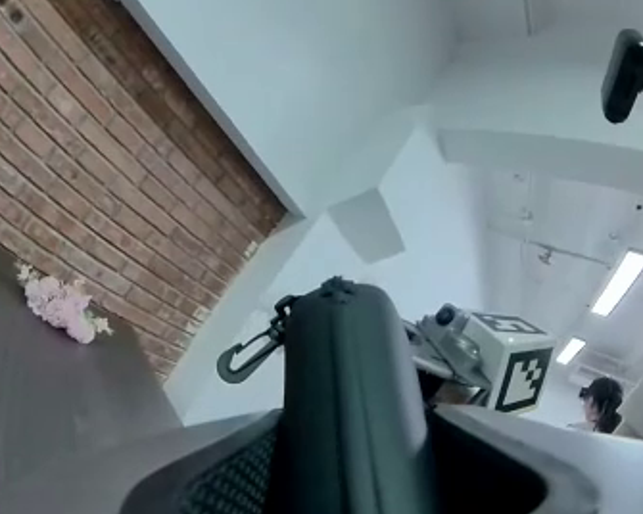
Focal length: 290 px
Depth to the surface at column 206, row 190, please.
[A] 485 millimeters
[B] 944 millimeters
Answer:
B
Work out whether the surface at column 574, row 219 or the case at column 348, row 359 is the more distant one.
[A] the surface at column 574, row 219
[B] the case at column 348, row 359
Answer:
A
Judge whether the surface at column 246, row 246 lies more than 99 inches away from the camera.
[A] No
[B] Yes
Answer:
A
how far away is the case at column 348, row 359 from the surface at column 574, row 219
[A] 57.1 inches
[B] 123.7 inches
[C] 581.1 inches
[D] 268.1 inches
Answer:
B
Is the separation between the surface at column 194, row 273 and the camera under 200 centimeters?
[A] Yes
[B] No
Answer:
A
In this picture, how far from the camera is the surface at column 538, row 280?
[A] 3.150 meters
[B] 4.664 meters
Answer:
A
